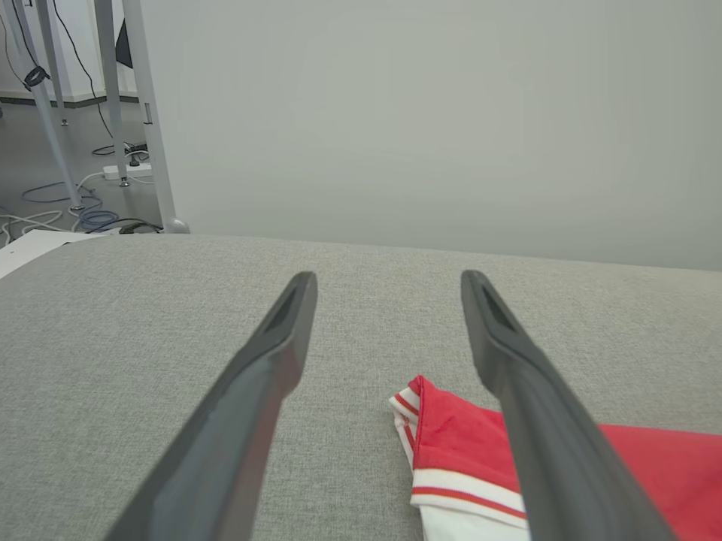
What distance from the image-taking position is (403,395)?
0.242m

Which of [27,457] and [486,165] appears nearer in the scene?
[27,457]

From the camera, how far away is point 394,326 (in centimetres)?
31.7

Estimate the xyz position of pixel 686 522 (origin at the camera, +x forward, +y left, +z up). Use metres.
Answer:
(0.195, -0.184, -0.144)

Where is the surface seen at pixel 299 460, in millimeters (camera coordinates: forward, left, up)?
(218, 35, -111)

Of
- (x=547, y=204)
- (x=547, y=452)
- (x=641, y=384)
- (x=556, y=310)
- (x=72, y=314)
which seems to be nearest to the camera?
(x=547, y=452)

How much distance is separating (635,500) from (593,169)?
691 mm

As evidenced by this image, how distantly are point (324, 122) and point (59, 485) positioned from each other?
0.552 metres

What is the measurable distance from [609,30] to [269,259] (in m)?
0.575

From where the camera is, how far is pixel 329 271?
0.388 m

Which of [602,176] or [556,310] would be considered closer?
[556,310]

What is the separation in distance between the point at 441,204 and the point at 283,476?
54.7 centimetres

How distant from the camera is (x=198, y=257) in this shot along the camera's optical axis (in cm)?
40.2

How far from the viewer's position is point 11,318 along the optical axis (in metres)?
0.308

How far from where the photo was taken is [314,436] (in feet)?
0.759

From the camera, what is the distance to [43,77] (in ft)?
3.325

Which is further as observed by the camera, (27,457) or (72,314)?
(72,314)

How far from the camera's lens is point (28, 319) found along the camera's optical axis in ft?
1.004

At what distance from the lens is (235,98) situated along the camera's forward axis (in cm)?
59.3

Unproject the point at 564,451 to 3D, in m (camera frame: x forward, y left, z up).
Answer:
(0.059, -0.033, -0.030)

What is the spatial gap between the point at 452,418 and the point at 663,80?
2.082ft

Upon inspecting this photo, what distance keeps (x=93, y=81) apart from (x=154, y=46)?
2.509 m

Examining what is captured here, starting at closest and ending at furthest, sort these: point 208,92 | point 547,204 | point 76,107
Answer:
1. point 208,92
2. point 547,204
3. point 76,107
